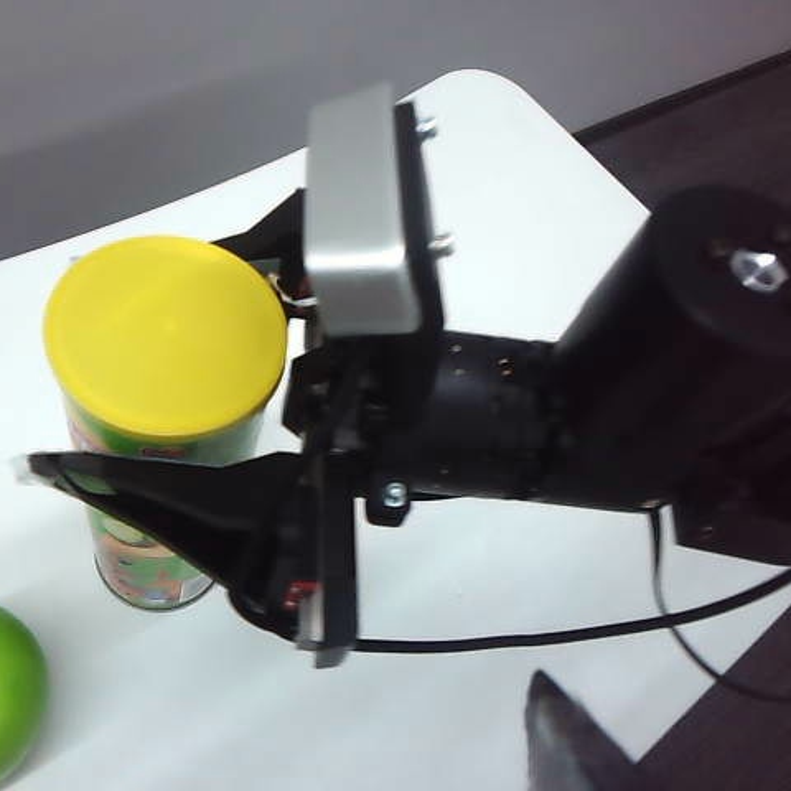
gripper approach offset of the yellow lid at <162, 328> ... 14 cm
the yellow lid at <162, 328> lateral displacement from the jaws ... Left by 4 cm
